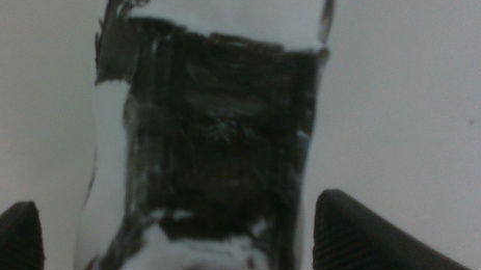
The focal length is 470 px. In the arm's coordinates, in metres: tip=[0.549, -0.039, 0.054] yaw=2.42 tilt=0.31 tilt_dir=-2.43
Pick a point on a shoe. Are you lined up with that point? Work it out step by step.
Shoe: at (213, 124)
Going straight down, the gripper lands at: (186, 228)
Error right in the image ≈ 0.004 m
Error up in the image ≈ 0.030 m
Image right, in the arm's axes = (cos(yaw), sin(yaw)) = (cos(2.42), sin(2.42)) = (-0.751, 0.661)
Image up, in the arm's axes = (-sin(yaw), cos(yaw)) = (-0.661, -0.751)
Move = error right × image right + error up × image up = 0.004 × (-0.751, 0.661) + 0.030 × (-0.661, -0.751) = (-0.023, -0.020) m
Goal = tip + move = (0.549, -0.039) + (-0.023, -0.020) = (0.526, -0.059) m
Length of the move = √((-0.023)² + (-0.020)²) = 0.030 m
Lined up (within 0.02 m)? 0.030 ≥ 0.02, so no
